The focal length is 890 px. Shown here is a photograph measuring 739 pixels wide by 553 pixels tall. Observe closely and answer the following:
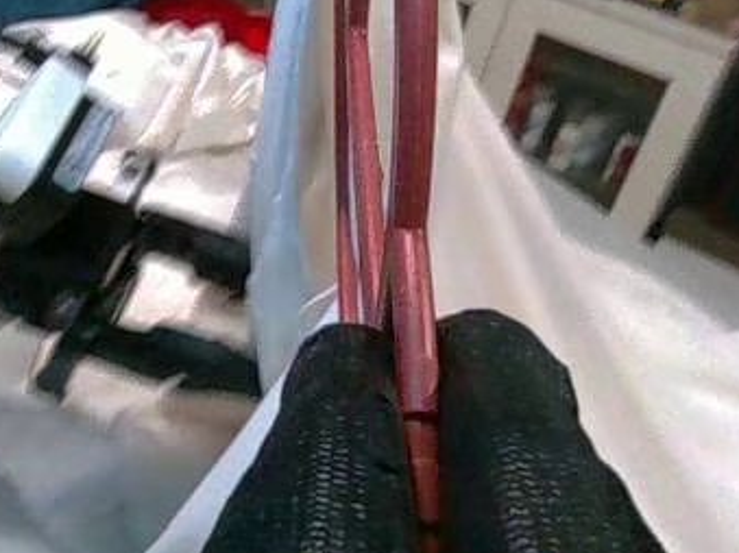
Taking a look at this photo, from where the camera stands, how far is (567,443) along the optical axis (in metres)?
0.072

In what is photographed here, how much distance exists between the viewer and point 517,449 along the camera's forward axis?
0.069 m

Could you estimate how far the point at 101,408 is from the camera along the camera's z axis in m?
0.394

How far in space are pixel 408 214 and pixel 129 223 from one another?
0.247 metres

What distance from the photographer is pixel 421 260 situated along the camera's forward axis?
0.086 metres

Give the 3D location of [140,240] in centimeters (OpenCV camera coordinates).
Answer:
(-8.4, -1.3, 31.8)

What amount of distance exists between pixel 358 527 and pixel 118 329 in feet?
0.849

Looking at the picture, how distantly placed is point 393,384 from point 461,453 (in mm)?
12

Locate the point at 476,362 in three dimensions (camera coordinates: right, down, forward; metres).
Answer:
(0.010, 0.008, 0.082)

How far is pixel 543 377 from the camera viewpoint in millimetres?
81

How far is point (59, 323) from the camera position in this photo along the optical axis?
0.300m

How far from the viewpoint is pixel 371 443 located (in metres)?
0.069

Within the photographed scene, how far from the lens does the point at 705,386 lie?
61.2cm

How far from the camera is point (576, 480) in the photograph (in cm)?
6.6

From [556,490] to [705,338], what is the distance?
682 mm

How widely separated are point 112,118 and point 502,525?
0.847 ft

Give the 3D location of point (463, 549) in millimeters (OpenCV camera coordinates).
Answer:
(7, 20, 63)
